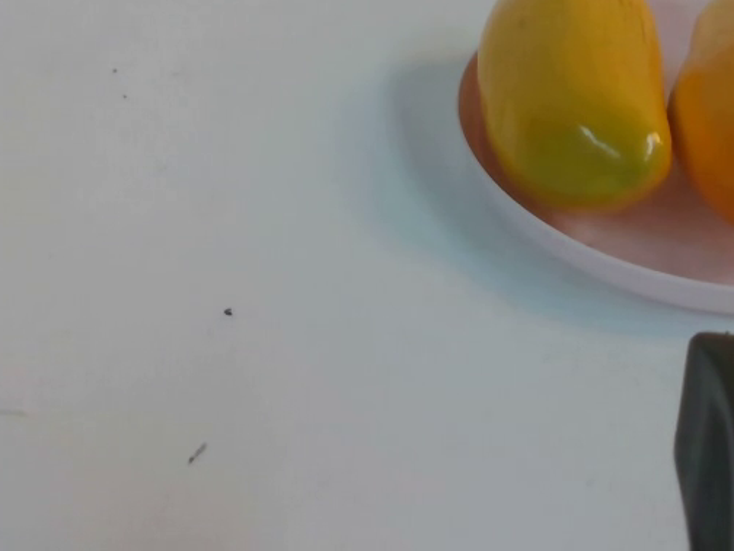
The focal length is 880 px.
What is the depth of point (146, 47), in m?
0.406
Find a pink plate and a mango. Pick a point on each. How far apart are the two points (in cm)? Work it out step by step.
Pink plate: pixel (666, 251), depth ≈ 29.4 cm
Mango: pixel (570, 54), depth ≈ 28.6 cm
Difference across the image ≈ 7.2 cm
Depth difference = 29.4 − 28.6 = 0.8 cm
Straight-line distance = √(difference across the image² + depth difference²) = √(7.2² + 0.8²) = 7.2 cm
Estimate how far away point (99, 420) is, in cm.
25.8
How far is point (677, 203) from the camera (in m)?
0.310
